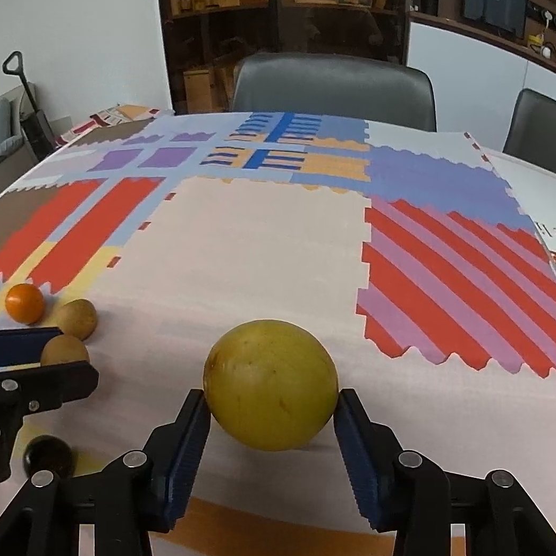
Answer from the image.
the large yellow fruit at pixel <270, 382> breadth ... 5 cm
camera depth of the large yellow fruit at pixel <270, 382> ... 10 cm
